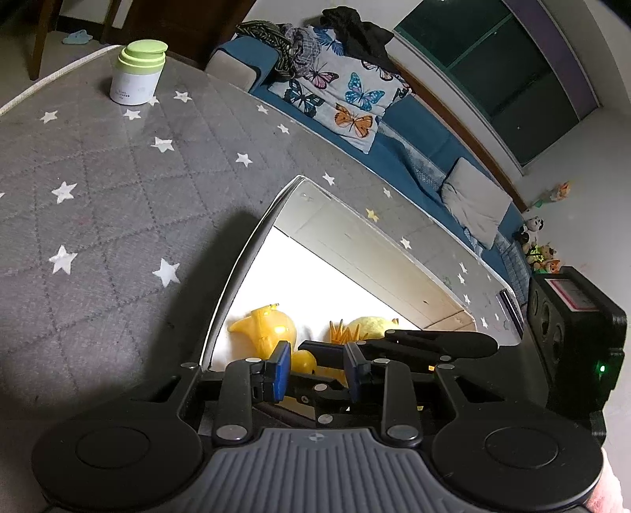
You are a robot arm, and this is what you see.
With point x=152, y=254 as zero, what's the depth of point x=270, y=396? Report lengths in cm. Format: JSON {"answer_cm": -10.0}
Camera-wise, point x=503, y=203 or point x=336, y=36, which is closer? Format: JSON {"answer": "point x=336, y=36"}
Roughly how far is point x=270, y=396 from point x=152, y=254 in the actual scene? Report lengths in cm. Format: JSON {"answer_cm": 16.5}
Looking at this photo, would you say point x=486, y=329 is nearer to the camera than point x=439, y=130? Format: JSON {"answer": true}
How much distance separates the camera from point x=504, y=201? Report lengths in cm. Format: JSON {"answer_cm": 183.6}
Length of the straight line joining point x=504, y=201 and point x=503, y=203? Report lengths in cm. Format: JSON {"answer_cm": 1.6}
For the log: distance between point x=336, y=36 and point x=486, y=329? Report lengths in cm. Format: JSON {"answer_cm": 150.4}
